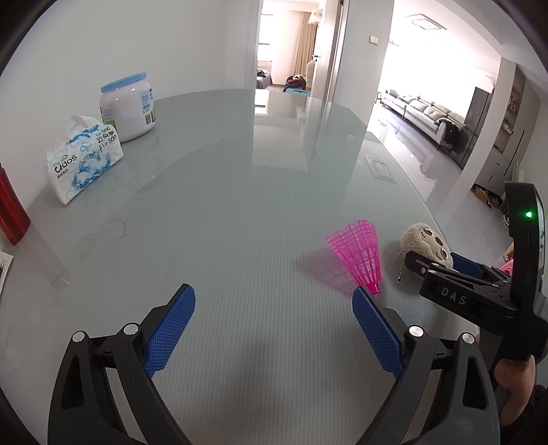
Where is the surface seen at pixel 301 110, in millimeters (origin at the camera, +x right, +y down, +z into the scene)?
(89, -381, 591)

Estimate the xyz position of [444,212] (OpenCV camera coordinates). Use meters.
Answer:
(1.738, -0.176, 1.617)

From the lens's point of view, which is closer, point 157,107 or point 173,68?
point 157,107

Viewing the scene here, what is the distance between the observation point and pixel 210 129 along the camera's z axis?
425mm

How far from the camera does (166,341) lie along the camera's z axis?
72mm

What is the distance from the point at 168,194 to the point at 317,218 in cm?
20.4

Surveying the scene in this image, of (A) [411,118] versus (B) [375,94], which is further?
(A) [411,118]

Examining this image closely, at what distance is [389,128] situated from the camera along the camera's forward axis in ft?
10.625

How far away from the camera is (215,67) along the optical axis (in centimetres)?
131.4

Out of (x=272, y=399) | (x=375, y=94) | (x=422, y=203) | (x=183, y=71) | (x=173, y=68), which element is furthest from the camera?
(x=375, y=94)

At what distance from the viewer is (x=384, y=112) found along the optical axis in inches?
167.42

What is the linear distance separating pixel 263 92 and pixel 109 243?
2.730ft

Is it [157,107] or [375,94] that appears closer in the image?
[157,107]

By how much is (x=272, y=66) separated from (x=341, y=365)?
6146mm

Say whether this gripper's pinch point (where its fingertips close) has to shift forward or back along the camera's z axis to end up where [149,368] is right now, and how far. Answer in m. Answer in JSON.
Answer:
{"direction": "back", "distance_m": 0.076}

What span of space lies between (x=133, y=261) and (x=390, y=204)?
1.182 ft

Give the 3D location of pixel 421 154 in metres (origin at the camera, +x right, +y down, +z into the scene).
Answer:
(2.376, -1.208, 2.613)

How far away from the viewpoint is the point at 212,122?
464mm

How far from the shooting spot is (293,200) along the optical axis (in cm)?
27.7

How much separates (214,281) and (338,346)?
127 millimetres

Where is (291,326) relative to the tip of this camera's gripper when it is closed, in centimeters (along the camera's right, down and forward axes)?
(1.5, 4.8, 3.5)

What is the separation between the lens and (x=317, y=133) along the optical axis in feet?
1.501

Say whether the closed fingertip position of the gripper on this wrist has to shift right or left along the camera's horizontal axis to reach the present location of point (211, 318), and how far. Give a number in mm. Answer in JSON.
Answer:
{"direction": "left", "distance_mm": 53}

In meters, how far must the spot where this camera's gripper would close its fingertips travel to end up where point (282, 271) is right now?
0.072

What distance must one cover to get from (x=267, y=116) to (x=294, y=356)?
1.819ft

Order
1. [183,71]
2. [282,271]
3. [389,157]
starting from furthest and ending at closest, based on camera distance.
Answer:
1. [183,71]
2. [389,157]
3. [282,271]

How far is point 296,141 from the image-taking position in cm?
40.9
